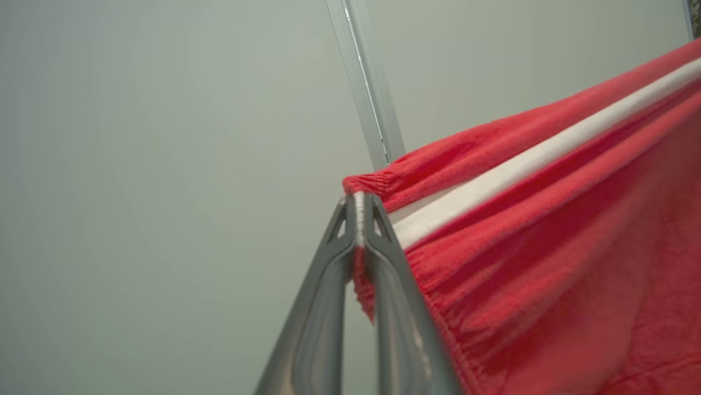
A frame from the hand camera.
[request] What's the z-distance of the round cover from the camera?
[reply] I can't see the round cover here.
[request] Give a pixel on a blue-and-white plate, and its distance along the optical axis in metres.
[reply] I can't answer that: there isn't a blue-and-white plate in the photo.
